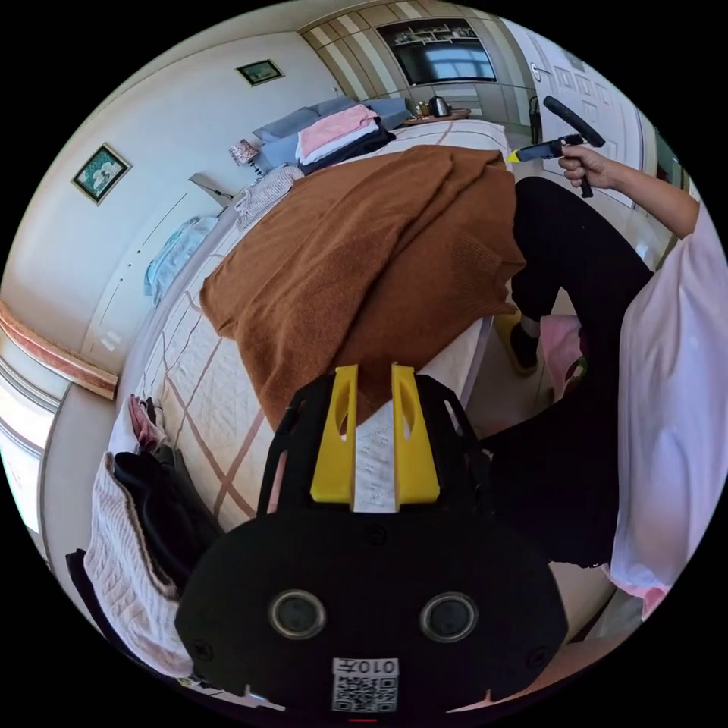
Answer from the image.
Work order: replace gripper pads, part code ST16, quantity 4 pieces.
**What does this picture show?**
A fisheye view of a bedroom where a brown garment is spread on a bed among other clothes, with a gripper in the foreground and a person holding a similar handheld tool.

**Quick one: depth of the point at (x=419, y=462)?**
~0.071 m

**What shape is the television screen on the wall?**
The television screen is rectangular.

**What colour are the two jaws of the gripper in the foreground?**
The jaws are yellow.

**Estimate the camera's range to the brown long sleeve sweater at (x=364, y=250).**
~0.216 m

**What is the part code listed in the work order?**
ST16

